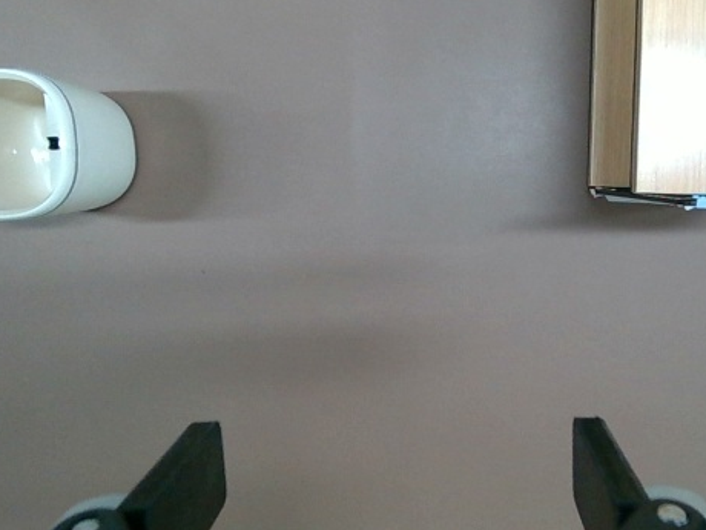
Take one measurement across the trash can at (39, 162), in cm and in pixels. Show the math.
Physical size ≈ 12.0 cm
Endpoints: (39, 76), (39, 215)
Size in the image = 215 − 76 = 139 px
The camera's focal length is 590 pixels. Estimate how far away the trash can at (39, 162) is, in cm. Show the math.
Depth = focal length × physical size / size in the image = 590 × 12.0 / 139 = 50.9 cm
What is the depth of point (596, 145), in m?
0.627
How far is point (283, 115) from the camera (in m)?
0.636
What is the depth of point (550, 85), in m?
0.635
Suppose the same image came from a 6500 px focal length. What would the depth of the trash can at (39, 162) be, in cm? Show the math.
Depth = focal length × physical size / size in the image = 6500 × 12.0 / 139 = 561.2 cm
